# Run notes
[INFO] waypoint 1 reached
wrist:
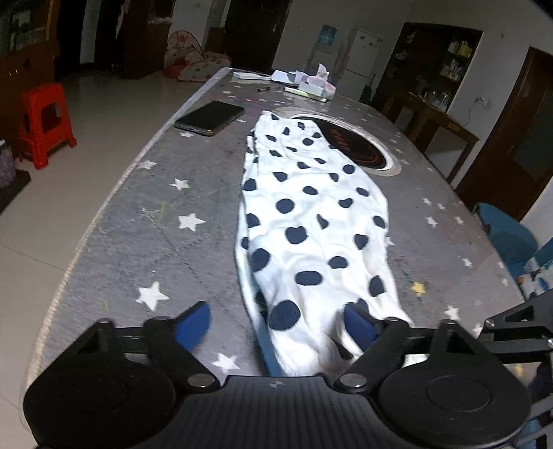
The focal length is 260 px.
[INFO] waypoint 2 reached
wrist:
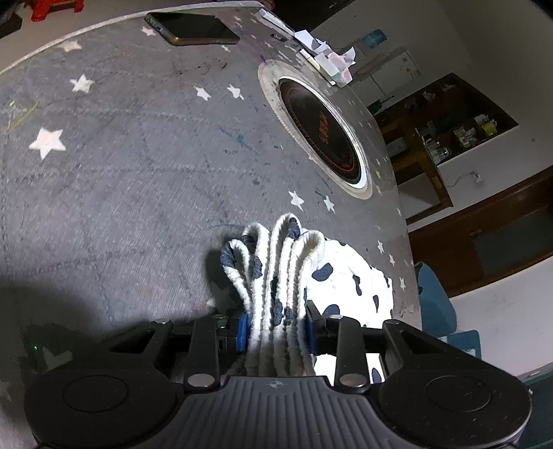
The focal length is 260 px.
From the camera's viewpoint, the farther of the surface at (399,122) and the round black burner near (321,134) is the surface at (399,122).
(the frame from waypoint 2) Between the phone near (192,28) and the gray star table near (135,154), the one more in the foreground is the gray star table.
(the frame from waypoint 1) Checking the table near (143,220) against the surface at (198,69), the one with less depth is the table near (143,220).
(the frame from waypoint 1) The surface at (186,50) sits 10.3 feet from the camera.
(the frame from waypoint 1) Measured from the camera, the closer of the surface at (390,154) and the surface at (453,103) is the surface at (390,154).
